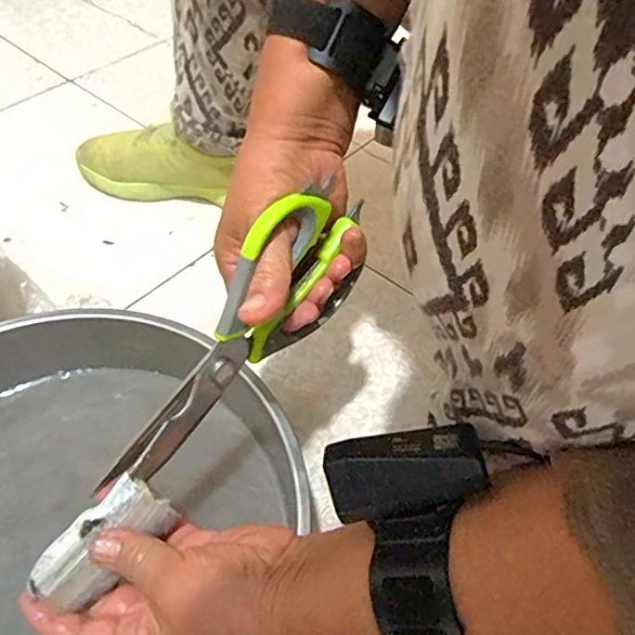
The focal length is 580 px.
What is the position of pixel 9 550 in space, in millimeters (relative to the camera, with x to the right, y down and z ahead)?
(-206, 155, 388)

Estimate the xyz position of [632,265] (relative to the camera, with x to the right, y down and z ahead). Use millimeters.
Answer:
(71, -12, 131)

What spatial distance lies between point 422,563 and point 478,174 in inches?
7.08

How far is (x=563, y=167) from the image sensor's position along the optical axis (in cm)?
12.2

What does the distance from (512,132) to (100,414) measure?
404 mm

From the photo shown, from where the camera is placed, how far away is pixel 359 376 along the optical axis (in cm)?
54.3

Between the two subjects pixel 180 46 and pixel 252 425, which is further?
pixel 180 46

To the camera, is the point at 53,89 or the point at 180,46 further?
the point at 53,89

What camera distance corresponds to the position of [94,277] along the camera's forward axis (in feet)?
1.967

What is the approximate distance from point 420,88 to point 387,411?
39.5cm

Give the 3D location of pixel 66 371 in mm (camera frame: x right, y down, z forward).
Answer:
(-200, 43, 462)

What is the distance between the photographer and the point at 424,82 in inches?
5.83

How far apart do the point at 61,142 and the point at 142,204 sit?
17.4cm

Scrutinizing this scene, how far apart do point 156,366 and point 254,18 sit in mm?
284

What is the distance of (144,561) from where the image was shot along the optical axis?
293 mm

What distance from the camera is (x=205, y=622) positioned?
273 millimetres

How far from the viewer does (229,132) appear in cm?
57.0

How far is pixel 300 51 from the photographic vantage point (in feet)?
1.020

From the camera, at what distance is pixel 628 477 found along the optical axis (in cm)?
21.1

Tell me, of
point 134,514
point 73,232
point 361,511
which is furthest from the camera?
point 73,232

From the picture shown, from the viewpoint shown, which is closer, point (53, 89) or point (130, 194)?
point (130, 194)

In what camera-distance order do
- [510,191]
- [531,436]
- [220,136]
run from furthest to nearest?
1. [220,136]
2. [531,436]
3. [510,191]

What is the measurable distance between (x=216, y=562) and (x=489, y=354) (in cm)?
17.2
